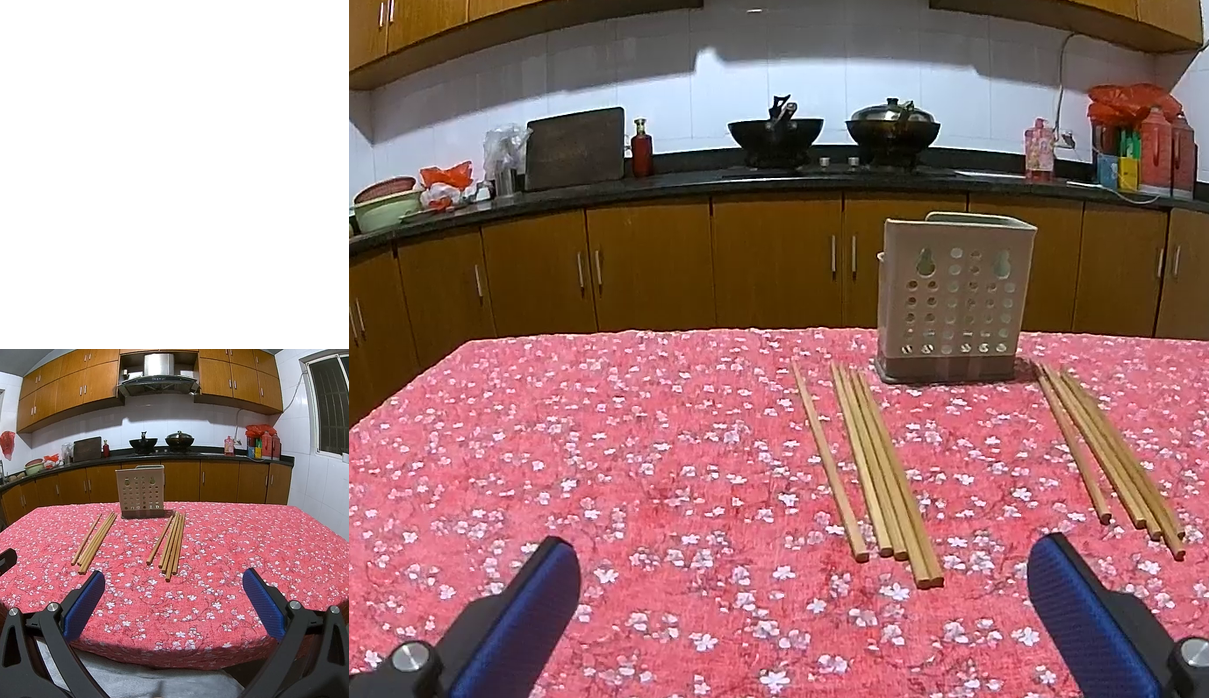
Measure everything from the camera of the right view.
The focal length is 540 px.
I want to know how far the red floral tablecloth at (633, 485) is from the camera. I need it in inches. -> Roughly 12.9 inches.
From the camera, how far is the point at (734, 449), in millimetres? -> Close to 371 millimetres.
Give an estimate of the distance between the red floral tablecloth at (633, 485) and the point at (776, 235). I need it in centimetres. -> Roughly 129.1 centimetres in a straight line.
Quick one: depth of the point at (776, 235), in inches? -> About 60.9 inches.
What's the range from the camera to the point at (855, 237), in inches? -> The point at (855, 237) sits about 61.1 inches away.
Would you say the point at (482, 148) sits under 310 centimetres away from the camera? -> Yes.
